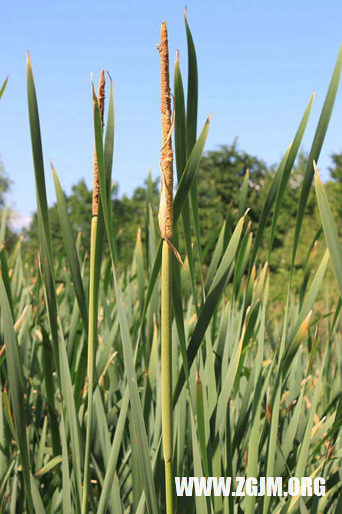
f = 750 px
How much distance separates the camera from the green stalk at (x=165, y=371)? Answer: 0.702 meters
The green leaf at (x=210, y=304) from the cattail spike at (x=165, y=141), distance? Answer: 0.170 meters
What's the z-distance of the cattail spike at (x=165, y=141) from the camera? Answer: 0.694 meters
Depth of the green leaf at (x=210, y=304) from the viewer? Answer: 0.749 meters
